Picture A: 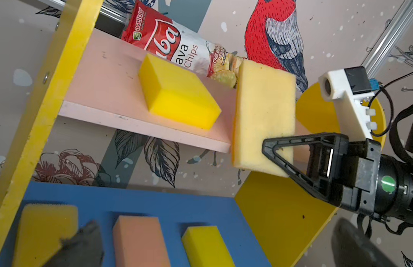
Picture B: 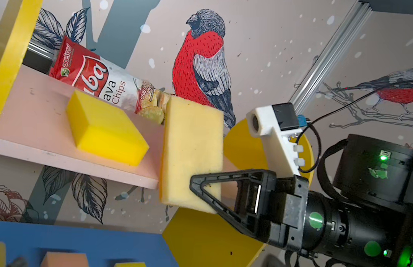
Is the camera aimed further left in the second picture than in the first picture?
No
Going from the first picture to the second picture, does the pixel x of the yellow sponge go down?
Yes
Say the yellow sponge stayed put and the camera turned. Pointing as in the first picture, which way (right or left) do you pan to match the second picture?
Right
